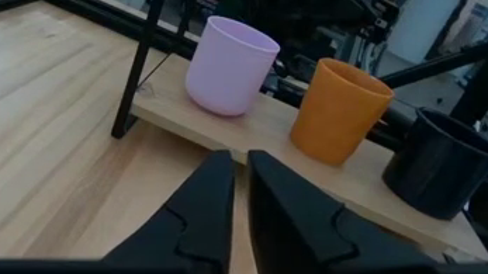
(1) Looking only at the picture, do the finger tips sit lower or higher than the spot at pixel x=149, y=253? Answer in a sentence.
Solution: The finger tips are higher in the picture.
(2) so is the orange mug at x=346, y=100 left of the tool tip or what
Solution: no
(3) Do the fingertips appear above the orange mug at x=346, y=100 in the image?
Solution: No.
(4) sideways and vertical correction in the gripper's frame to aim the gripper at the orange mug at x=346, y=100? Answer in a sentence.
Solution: You'd move 13.9 centimetres right and 11.2 centimetres down.
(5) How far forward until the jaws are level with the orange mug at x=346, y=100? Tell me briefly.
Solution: 35.6 centimetres from the fingertips.
